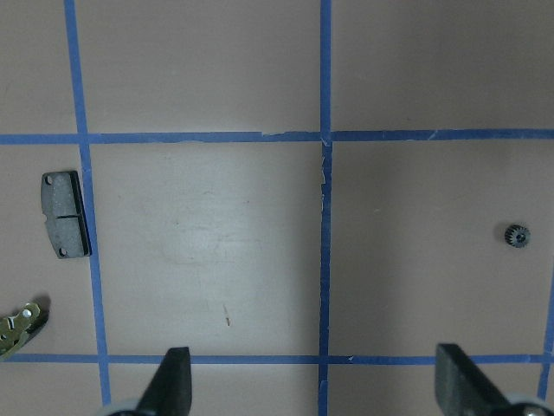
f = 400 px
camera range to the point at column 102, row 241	42 cm.
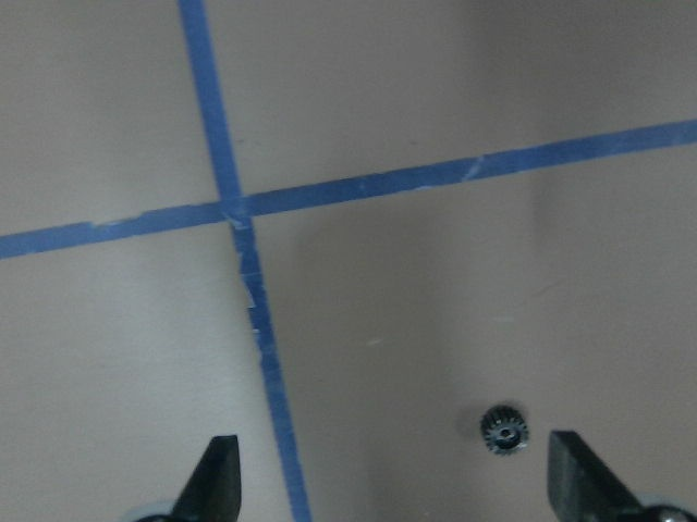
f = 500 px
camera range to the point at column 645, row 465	26 cm.
